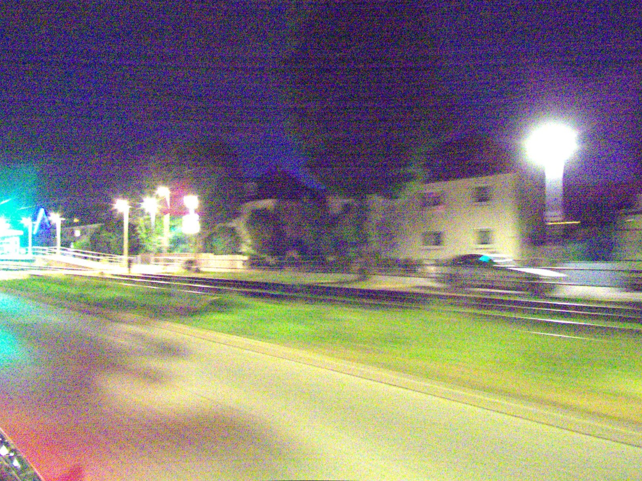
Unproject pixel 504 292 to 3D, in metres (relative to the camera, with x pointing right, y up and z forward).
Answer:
(6.02, -1.64, 13.27)

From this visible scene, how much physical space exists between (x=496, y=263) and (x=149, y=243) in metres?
39.4

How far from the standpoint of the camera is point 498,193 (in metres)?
27.2

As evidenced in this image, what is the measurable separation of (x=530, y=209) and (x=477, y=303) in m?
23.8

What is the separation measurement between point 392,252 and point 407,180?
15.6 m

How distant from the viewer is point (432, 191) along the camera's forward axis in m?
30.1

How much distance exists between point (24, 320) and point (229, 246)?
92.6 feet

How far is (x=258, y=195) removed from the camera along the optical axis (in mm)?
43016

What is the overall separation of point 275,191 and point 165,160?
1110 centimetres

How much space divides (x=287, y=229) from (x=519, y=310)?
3346cm

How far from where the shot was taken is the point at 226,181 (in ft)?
114

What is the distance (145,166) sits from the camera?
117 feet

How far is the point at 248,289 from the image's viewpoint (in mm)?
15664

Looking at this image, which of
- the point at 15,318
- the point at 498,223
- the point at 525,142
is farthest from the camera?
the point at 498,223

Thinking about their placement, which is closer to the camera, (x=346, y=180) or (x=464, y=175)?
(x=346, y=180)

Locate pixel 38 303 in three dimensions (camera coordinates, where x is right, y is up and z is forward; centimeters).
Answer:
(-771, -167, 1077)

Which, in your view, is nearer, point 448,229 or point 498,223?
point 498,223

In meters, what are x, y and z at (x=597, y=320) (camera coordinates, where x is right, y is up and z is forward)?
(5.57, -1.57, 8.20)

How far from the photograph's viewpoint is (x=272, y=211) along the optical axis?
34.2 meters

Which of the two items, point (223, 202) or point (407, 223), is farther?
point (223, 202)

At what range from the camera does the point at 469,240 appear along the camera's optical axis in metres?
28.3

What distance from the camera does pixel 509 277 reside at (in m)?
13.6

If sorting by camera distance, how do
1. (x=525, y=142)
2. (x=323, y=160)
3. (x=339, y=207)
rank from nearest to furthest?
1. (x=525, y=142)
2. (x=323, y=160)
3. (x=339, y=207)
